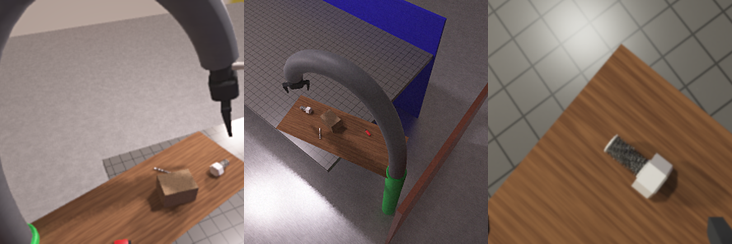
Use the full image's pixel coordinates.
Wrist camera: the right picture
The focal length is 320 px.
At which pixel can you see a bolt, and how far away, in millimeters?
[645, 170], 265 millimeters

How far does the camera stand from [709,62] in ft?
0.955

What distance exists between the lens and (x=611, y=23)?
1.014 feet

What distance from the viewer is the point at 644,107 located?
0.299m

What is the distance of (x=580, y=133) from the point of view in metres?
0.309

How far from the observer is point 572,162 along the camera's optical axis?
1.013 ft

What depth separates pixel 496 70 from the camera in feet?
1.073

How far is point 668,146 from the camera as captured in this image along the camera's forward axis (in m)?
0.294

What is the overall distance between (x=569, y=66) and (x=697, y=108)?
12.8 centimetres

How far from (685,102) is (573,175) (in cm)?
12.5

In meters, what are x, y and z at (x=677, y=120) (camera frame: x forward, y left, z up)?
(0.293, -0.062, 0.002)

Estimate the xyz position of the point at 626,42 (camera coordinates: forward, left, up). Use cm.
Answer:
(30.6, -1.5, 7.6)

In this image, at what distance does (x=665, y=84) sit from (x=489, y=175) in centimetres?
19.0

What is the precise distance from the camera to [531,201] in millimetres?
314
